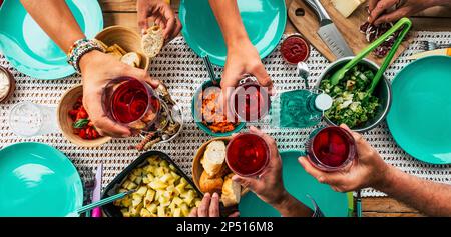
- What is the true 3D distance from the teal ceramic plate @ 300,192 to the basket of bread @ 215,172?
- Roughly 0.24 m.
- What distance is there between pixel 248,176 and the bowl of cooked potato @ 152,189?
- Roughly 0.26 m.
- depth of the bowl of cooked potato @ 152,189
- Roughly 1.40 m.
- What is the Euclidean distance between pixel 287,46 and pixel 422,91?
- Roughly 0.36 m.
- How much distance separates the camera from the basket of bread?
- Roughly 1.36 m.
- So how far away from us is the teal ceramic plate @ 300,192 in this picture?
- Roughly 1.45 m.
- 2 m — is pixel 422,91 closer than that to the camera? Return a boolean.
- True
